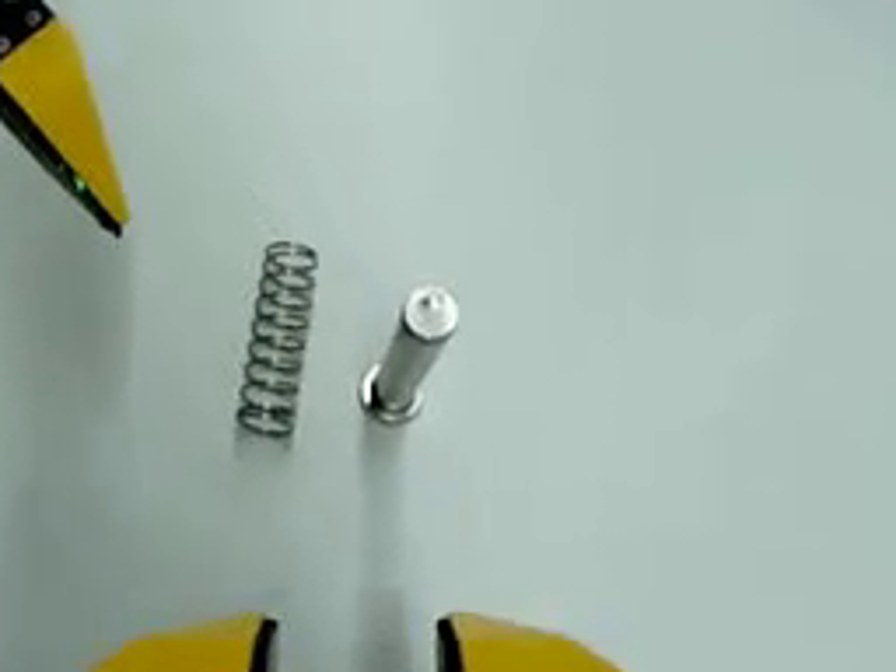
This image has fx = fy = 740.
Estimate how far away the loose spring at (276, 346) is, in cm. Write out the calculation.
Actual size ≈ 5.3 cm
Edges: (263, 435), (292, 244)
Size in pixels = √((292 - 263)² + (435 - 244)²) = 193 px
Distance = focal length × actual size / size in pixels = 740 × 5.3 / 193 = 20.3 cm
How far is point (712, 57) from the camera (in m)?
0.279
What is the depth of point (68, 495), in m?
0.177
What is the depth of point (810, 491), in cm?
19.8
